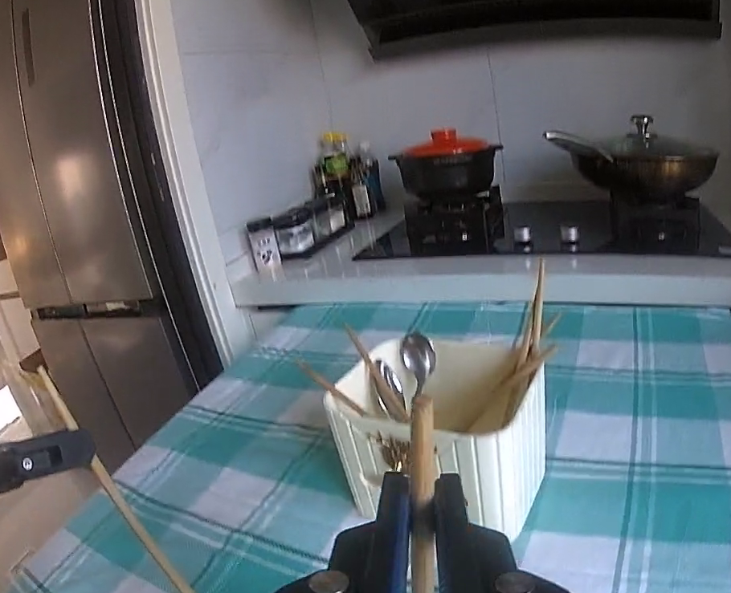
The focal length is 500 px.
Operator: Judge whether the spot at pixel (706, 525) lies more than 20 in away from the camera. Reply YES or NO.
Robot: NO.
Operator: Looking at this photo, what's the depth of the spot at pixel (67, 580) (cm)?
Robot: 39.2
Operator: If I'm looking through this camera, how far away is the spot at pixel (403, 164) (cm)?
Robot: 105.2
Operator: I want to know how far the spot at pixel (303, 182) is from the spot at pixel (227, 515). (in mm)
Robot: 968
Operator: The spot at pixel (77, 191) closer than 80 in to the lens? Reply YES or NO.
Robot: YES.
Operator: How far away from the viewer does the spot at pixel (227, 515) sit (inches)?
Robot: 18.2
